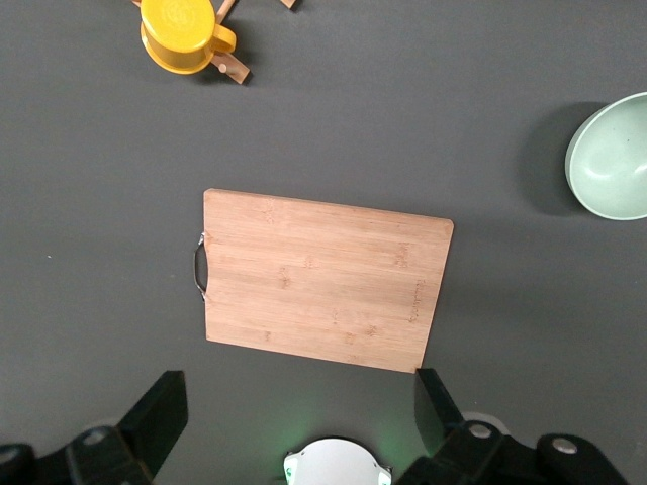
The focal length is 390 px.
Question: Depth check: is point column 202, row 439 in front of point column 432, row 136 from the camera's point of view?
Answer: No

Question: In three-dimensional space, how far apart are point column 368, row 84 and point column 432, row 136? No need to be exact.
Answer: 10 cm

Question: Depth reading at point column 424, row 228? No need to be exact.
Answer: 51 cm

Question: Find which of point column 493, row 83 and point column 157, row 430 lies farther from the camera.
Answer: Point column 493, row 83

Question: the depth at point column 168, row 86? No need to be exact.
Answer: 49 cm

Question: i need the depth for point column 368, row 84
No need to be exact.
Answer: 47 cm

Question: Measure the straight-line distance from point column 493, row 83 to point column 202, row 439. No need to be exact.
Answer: 72 cm

